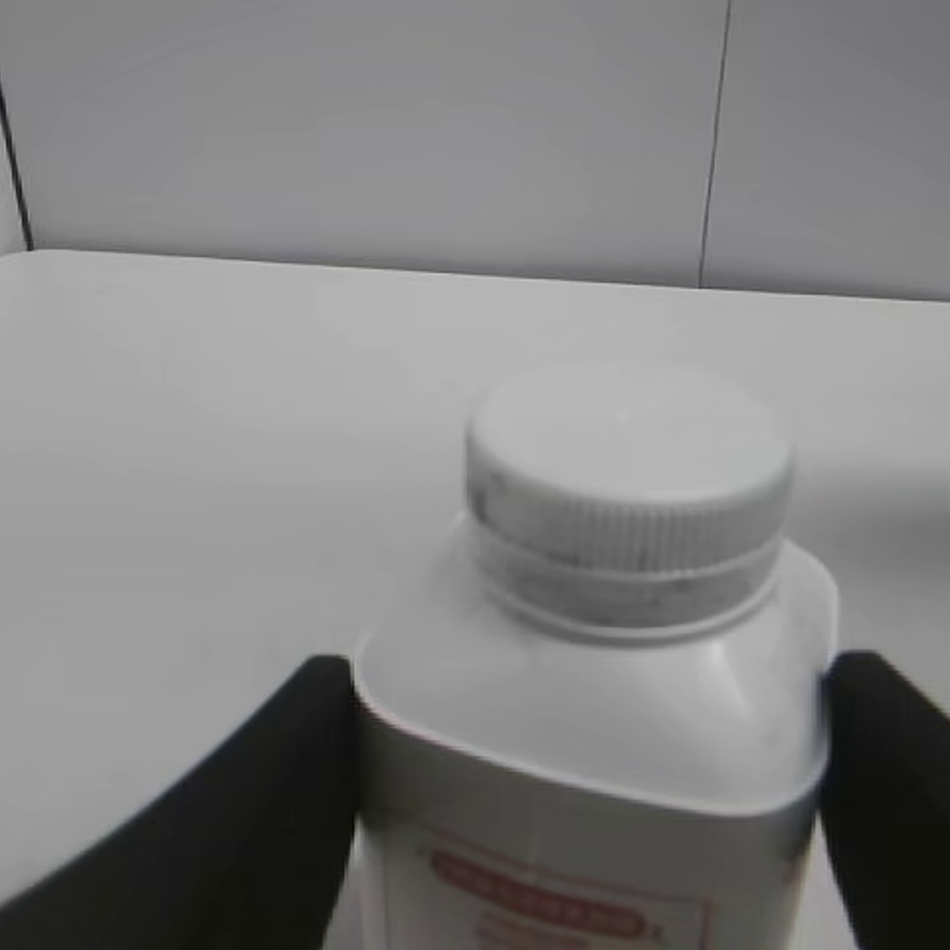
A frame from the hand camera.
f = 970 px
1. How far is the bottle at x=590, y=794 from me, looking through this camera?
~0.092 metres
